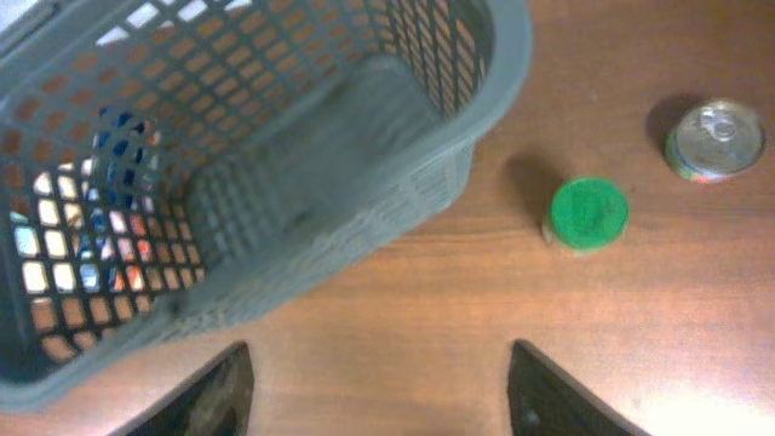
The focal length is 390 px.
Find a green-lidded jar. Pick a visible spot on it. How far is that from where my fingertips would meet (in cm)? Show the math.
Where the fingertips would meet: at (383, 360), depth ≈ 9.5 cm
Green-lidded jar: at (587, 217), depth ≈ 36.0 cm
Ahead = object depth − fingertip depth = 36.0 − 9.5 = 26.5 cm
Right of the fingertips ≈ 18.8 cm
Down from the fingertips ≈ -3.4 cm
Total distance = √(ahead² + right² + down²) = √(26.5² + 18.8² + (-3.4)²) = 32.7 cm
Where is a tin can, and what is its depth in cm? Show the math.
Location: (715, 147)
Opposite edges: (696, 107), (731, 176)
Apparent span = √((731 − 696)² + (176 − 107)²) = 77 px
Actual span ≈ 7.6 cm
Distance = focal length × actual span ÷ apparent span = 390 × 7.6 ÷ 77 = 38.5 cm
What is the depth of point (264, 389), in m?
0.500
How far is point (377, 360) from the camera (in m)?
0.468
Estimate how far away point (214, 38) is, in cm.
40.7
